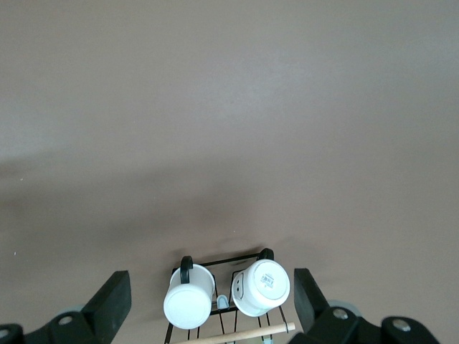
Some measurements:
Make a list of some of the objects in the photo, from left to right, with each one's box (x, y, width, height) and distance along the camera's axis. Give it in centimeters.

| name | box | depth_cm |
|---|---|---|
| white mug | [164, 256, 51, 74] | 48.5 |
| white mug | [232, 259, 58, 58] | 49.0 |

